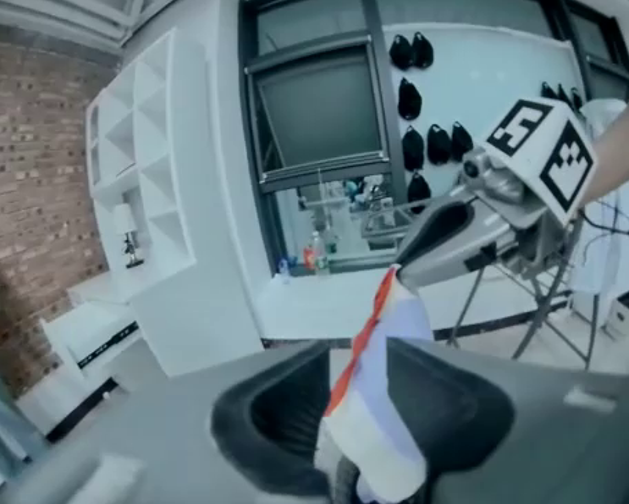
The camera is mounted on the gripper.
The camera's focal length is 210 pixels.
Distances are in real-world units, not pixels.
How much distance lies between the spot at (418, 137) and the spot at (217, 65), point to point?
1.253 m
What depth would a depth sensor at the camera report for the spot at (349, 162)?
1.147 m
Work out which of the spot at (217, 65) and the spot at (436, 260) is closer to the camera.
The spot at (436, 260)
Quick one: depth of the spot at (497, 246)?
0.128 m
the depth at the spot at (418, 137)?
0.996 m
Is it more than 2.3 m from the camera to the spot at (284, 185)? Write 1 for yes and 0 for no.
0
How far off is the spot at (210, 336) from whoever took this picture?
0.908 m
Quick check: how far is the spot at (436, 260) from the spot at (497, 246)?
0.052 m
